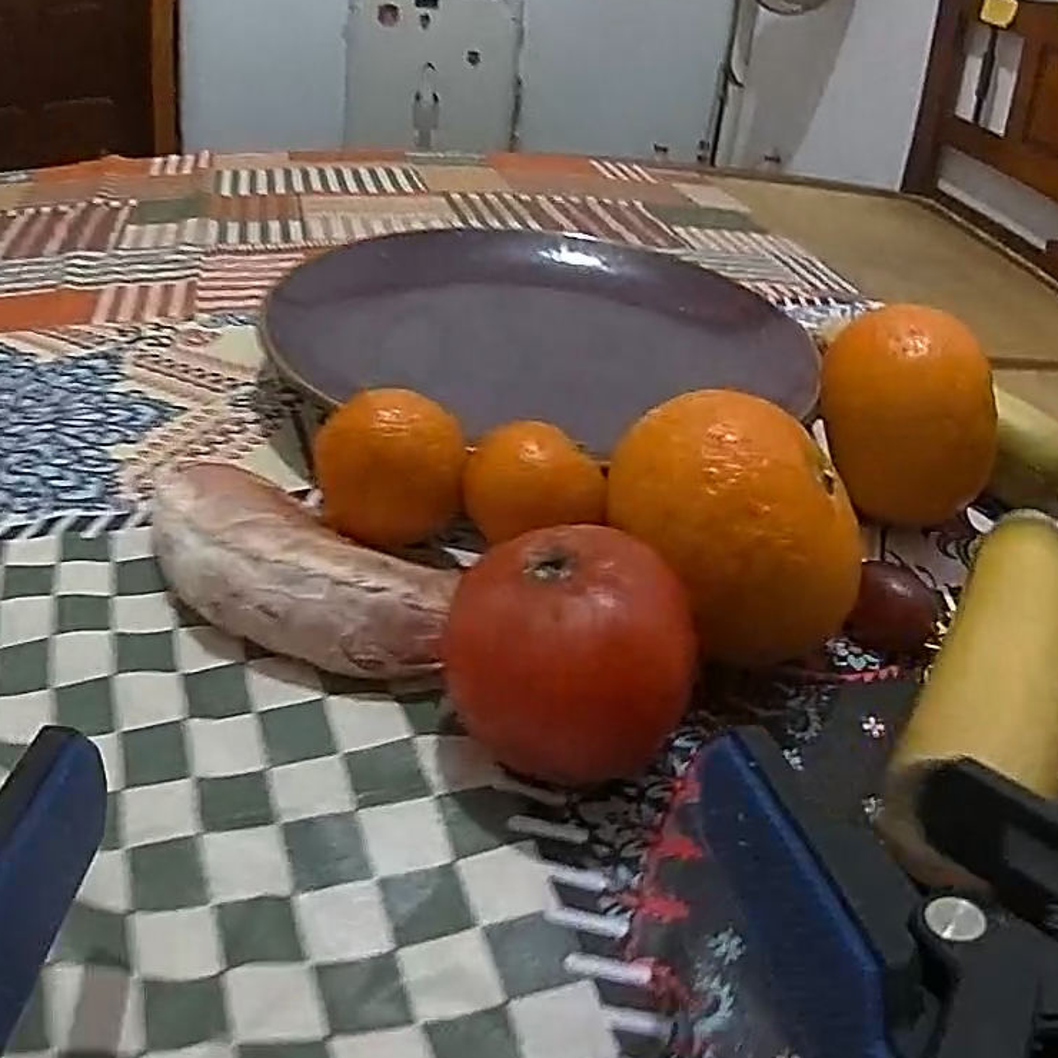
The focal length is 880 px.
- Which is at a greater distance from the camera, the pinkish sweet potato located at 290,576 or the purple plate located at 534,326?
- the purple plate
- Do you know how wide the red tomato located at 569,648 is?
- 4.6 centimetres
- Tell me how far into the scene the checked cloth located at 262,941 sits, measured from the camera.
- 13.4 centimetres
- What's the distance between the pinkish sweet potato located at 290,576 and the checked cloth located at 262,941?
- 7.6 centimetres
- Not the pixel distance, the real one: how far is the purple plate located at 534,326 from the red tomato located at 569,648?
- 20.3 centimetres
- Range to the red tomato located at 569,648?
- 14.3 centimetres
